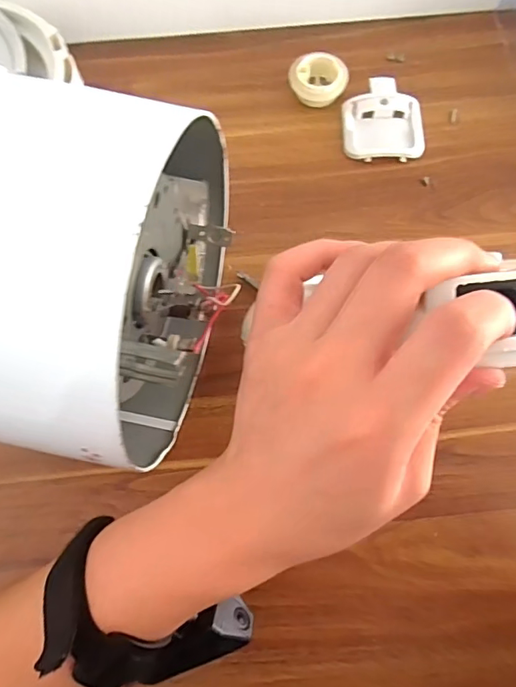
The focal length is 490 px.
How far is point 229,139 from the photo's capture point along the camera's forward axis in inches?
18.41

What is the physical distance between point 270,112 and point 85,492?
14.91 inches

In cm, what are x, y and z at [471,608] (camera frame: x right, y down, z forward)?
(14.4, 17.9, 33.1)

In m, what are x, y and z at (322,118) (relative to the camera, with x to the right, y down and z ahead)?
(0.062, -0.217, 0.474)

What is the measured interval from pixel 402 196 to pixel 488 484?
25.1 cm

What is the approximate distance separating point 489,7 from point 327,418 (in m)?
0.554

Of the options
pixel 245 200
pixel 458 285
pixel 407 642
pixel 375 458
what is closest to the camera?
pixel 375 458

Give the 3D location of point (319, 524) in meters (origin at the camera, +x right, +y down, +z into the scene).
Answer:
(0.024, 0.069, 0.188)

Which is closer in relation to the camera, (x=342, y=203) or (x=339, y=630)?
(x=339, y=630)

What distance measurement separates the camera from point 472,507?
0.350m

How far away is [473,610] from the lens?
0.331 m

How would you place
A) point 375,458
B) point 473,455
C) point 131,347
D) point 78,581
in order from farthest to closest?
1. point 473,455
2. point 131,347
3. point 78,581
4. point 375,458

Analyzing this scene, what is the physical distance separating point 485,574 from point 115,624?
0.817 feet

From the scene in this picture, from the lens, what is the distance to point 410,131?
0.449 m

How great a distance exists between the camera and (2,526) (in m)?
0.355

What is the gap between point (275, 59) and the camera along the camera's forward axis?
19.62 inches

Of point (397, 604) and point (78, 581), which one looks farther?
point (397, 604)

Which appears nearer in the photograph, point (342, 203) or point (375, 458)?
point (375, 458)

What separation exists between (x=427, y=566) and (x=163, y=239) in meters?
0.283

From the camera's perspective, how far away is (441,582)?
0.335 metres

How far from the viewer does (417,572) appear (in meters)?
0.337

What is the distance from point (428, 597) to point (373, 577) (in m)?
0.038

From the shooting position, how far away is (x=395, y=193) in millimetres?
440
